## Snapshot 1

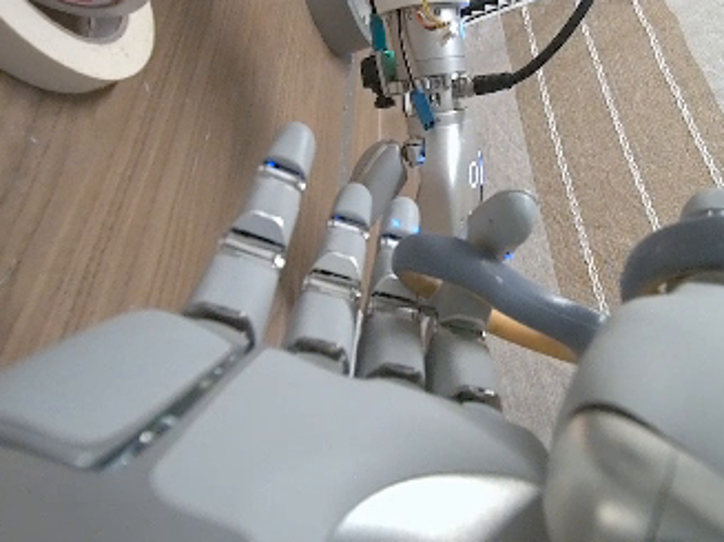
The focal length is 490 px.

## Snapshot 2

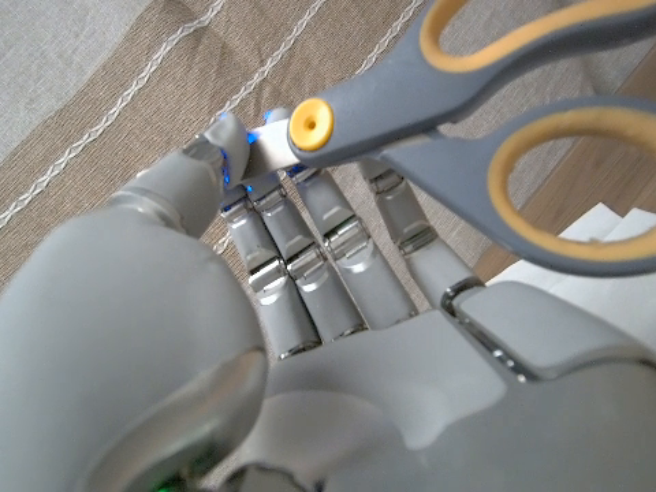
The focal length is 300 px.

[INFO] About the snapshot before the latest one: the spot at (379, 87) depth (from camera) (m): 0.42
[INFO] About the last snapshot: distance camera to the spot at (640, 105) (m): 0.08
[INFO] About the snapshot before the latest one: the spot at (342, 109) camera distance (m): 0.66
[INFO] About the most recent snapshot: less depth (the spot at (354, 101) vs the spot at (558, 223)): spot at (354, 101)
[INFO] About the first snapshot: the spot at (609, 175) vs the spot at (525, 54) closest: spot at (609, 175)
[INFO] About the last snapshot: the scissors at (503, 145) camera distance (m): 0.08
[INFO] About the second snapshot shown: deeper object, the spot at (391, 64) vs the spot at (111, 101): spot at (111, 101)
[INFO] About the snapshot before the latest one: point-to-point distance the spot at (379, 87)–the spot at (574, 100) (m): 0.58
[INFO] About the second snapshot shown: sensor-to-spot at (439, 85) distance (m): 0.09
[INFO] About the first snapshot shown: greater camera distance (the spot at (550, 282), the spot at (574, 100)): spot at (574, 100)
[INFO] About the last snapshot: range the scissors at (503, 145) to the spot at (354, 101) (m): 0.04
